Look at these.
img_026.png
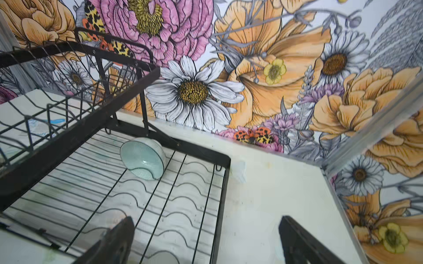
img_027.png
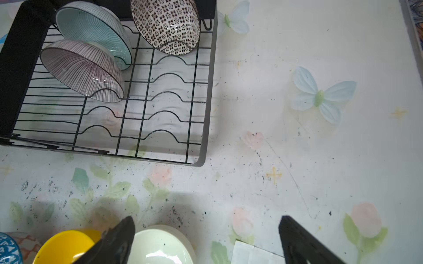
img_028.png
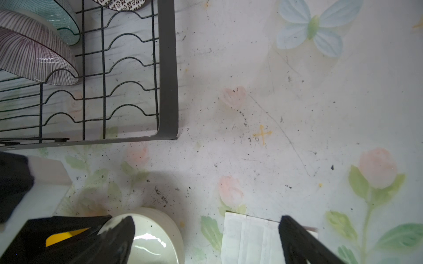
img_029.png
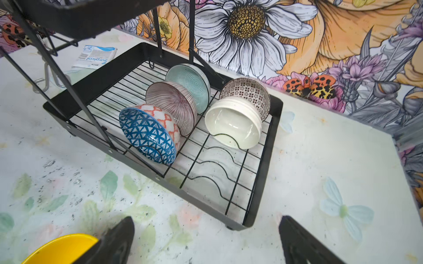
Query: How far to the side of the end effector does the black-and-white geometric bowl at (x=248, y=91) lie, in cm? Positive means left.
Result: -8.1
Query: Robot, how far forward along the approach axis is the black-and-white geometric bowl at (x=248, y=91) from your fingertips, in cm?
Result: 23.0
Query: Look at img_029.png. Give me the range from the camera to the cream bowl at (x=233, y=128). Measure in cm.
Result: 33.1
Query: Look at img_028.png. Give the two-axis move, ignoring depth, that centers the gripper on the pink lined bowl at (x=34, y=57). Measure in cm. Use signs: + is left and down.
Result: [+28.1, -9.2]
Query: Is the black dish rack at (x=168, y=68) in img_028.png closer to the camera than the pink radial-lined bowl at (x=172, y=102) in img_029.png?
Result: yes
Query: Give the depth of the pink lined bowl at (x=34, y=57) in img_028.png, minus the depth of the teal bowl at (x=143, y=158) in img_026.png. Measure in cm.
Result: -14.3
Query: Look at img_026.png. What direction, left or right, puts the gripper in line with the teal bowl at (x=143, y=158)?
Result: left
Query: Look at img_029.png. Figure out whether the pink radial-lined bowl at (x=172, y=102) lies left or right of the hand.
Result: left
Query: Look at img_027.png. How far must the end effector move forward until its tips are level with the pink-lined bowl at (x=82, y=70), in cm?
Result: 24.2
